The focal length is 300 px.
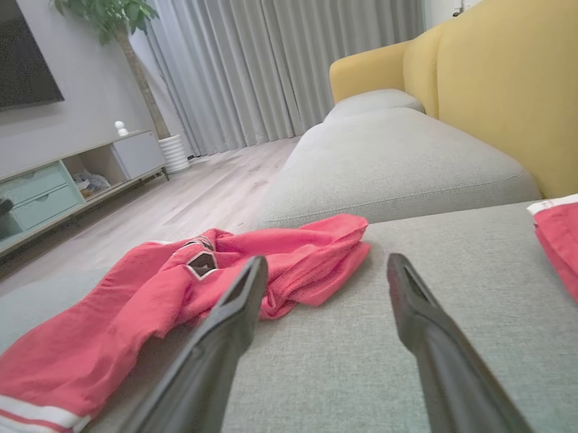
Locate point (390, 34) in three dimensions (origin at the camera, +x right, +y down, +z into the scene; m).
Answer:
(1.025, -1.837, 3.021)

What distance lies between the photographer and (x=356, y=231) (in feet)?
0.895

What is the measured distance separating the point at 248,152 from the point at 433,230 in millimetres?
3209

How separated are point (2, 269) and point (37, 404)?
2297 mm

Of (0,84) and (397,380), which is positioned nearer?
(397,380)

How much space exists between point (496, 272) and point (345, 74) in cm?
267.8

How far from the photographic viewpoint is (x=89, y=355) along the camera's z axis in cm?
24.4

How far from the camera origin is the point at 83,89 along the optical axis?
2.762 meters

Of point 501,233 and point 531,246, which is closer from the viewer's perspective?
point 531,246

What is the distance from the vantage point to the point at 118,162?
8.332 ft

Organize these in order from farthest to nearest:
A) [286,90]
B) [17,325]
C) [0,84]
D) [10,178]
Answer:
[286,90]
[0,84]
[10,178]
[17,325]

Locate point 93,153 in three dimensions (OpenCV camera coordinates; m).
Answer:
(-1.538, -0.496, 2.549)

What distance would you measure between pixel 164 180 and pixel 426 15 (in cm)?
291.5

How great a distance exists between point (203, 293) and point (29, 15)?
322.9cm

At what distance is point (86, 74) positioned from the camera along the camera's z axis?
9.235 ft

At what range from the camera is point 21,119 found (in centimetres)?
226.9

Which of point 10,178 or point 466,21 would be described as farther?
point 10,178

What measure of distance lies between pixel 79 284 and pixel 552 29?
0.837m

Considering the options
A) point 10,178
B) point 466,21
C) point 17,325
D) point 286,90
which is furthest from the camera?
point 286,90

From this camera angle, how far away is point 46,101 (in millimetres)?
2350

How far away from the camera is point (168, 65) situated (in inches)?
143.05

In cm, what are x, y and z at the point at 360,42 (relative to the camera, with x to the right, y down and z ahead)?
(74.5, -178.6, 311.8)

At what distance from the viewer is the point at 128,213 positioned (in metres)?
2.302
